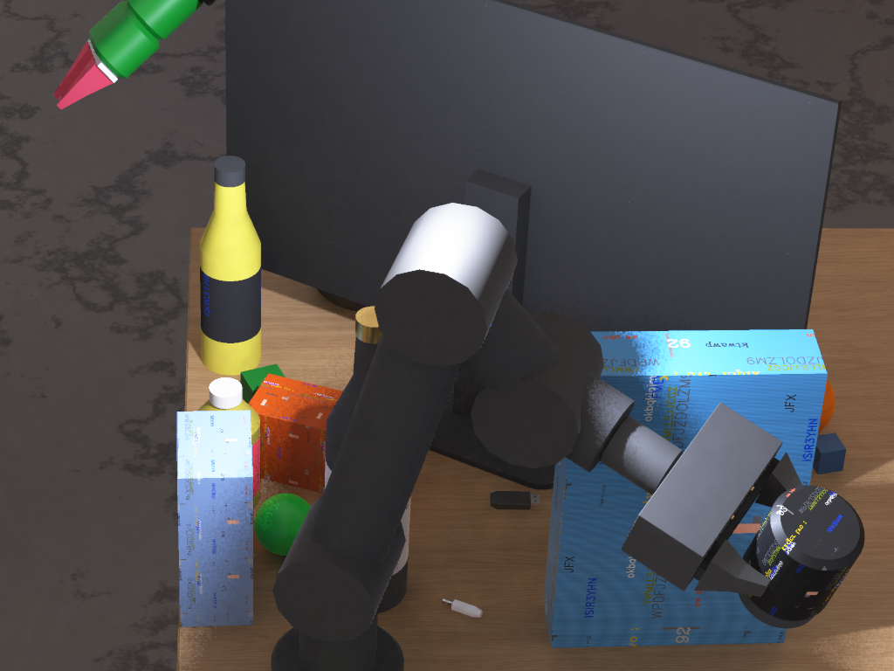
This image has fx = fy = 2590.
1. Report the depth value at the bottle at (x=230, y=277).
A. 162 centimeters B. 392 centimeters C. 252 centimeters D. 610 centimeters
C.
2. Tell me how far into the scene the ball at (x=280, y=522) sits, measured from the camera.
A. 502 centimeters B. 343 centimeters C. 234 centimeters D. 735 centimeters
C.
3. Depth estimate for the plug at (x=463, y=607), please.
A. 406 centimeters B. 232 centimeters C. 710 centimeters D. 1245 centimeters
B.
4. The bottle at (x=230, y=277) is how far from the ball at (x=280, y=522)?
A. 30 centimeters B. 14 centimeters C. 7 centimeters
A.
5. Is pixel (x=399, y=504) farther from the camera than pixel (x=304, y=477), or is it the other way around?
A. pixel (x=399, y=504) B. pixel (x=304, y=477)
B.
